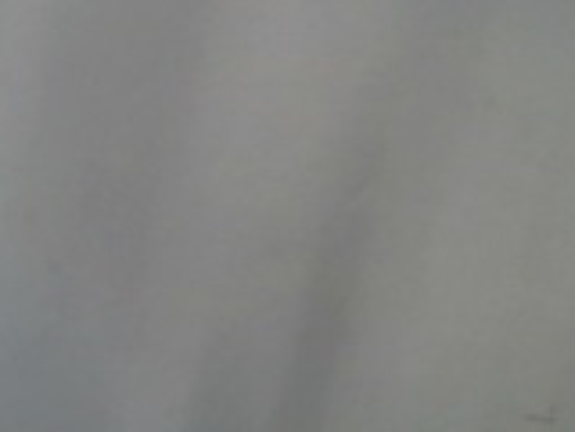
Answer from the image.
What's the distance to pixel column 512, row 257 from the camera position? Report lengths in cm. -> Approximately 20.8 centimetres.
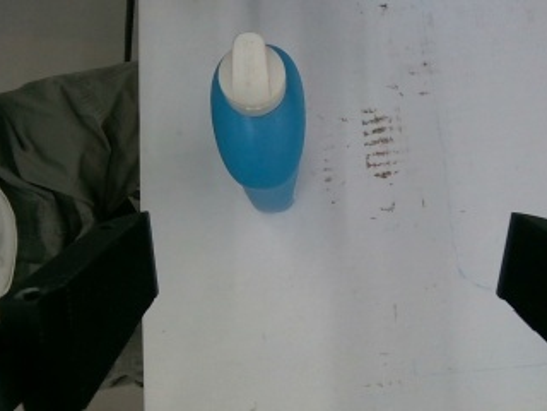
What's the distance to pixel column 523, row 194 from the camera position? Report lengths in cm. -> Approximately 35.3 centimetres.
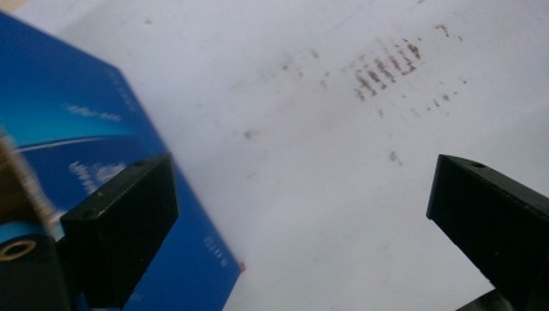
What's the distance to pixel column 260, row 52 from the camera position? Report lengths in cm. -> Approximately 28.0 centimetres.
